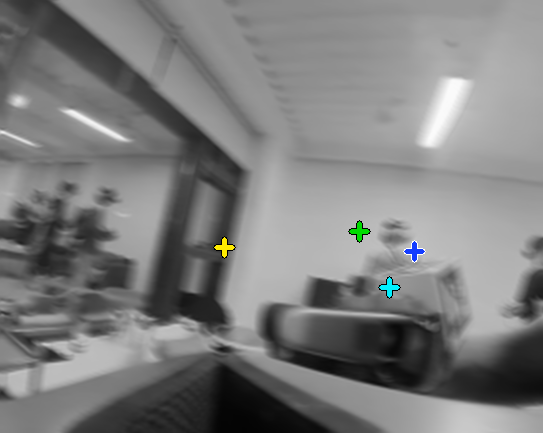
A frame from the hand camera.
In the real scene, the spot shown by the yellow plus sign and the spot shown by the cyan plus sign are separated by 2.96 meters, point to point.
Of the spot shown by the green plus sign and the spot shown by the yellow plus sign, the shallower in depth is the spot shown by the yellow plus sign.
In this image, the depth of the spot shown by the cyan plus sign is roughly 0.24 meters.
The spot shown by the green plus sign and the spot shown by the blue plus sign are 0.71 meters apart.
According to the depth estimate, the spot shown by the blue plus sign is 3.44 meters from the camera.
